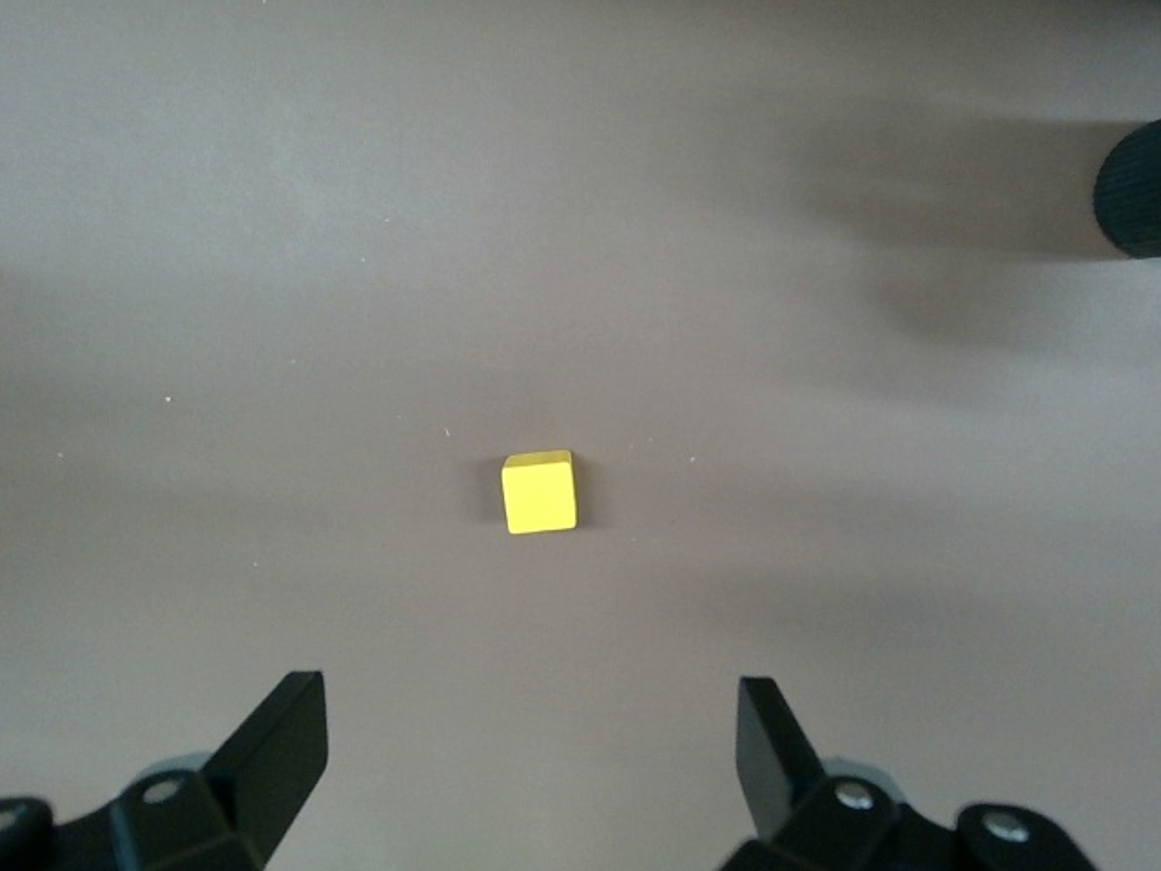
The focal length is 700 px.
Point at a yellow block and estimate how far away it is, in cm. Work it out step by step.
Location: (537, 479)
Edges: (535, 452), (542, 530)
Size in the image = √((542 − 535)² + (530 − 452)²) = 78 px
True size ≈ 5.7 cm
Depth = focal length × true size ÷ size in the image = 700 × 5.7 ÷ 78 = 51.2 cm
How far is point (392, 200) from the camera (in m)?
0.51
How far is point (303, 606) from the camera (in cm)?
58.1
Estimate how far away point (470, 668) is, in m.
0.59
